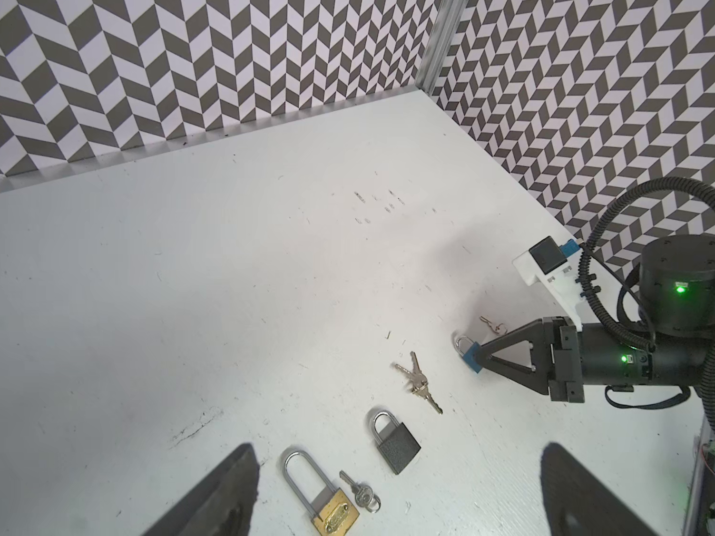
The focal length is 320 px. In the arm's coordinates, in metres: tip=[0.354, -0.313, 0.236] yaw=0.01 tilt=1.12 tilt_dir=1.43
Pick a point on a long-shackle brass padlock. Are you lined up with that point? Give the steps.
Long-shackle brass padlock: at (334, 513)
Spot straight below the gripper: (315, 505)
Offset right in the picture ≈ 0.014 m
Offset up in the picture ≈ -0.005 m
Picture right, in the arm's axes = (cos(yaw), sin(yaw)) = (cos(0.01), sin(0.01)) = (1.000, 0.010)
Picture up, in the arm's axes = (-sin(yaw), cos(yaw)) = (-0.010, 1.000)
Move = offset right × picture right + offset up × picture up = 0.014 × (1.000, 0.010) + (-0.005) × (-0.010, 1.000) = (0.014, -0.005) m
New position = tip + move = (0.354, -0.313) + (0.014, -0.005) = (0.368, -0.318) m
Distance to move = √(0.014² + (-0.005)²) = 0.015 m
Lined up (within 0.02 m)? 0.015 < 0.02, so yes
